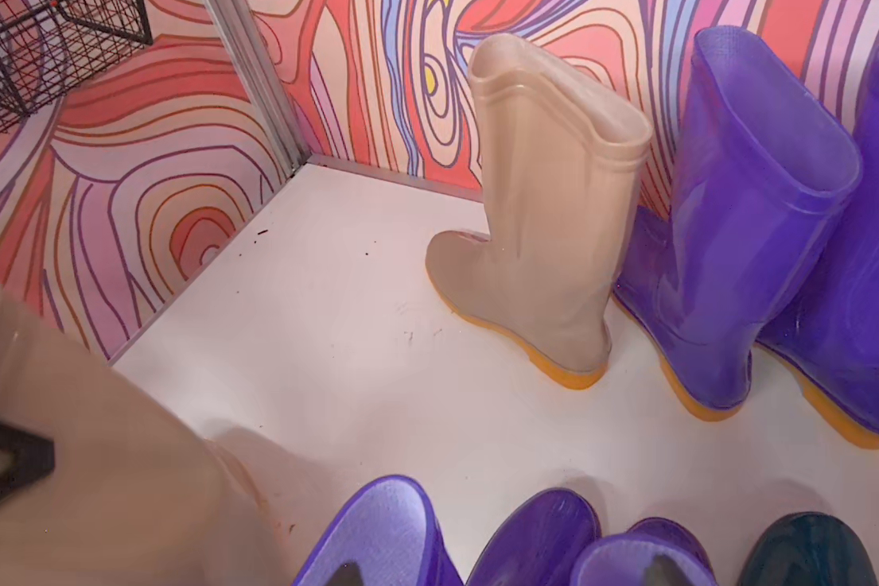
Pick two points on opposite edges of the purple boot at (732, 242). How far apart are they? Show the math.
Real span ≈ 26.8 cm
Edge pixels: (681, 401), (789, 70)
Apparent span = √((789 - 681)² + (401 - 70)²) = 348 px
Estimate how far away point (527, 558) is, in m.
0.37
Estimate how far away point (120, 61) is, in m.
0.60
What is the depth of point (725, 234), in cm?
33.4
